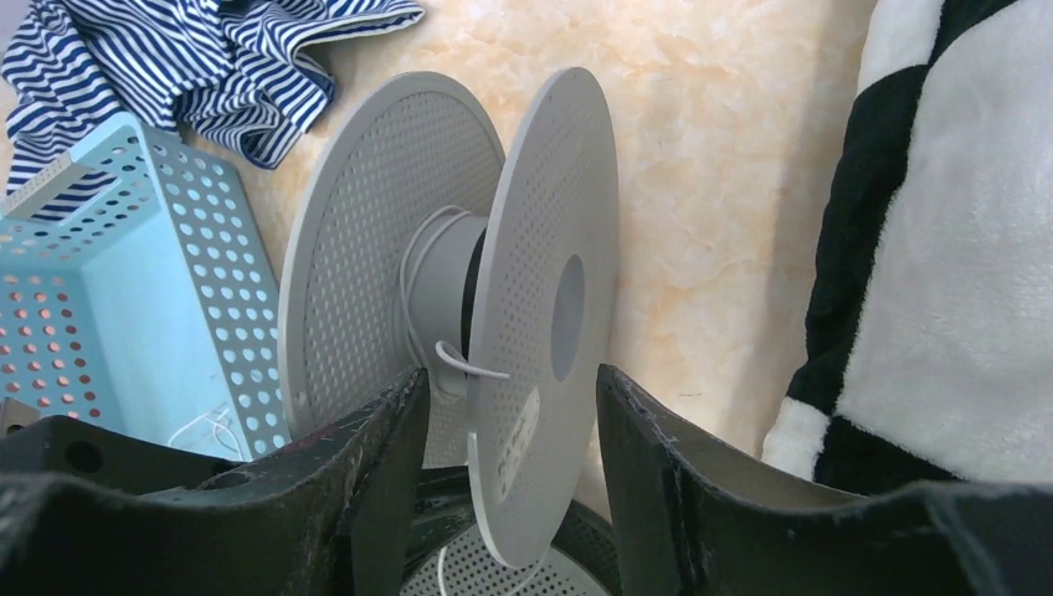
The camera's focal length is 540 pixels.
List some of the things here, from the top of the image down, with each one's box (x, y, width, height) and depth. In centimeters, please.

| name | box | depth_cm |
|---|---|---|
| striped cloth | [0, 0, 423, 219] | 41.8 |
| black and white cushion | [762, 0, 291, 494] | 17.3 |
| light blue plastic basket | [0, 113, 288, 346] | 44.7 |

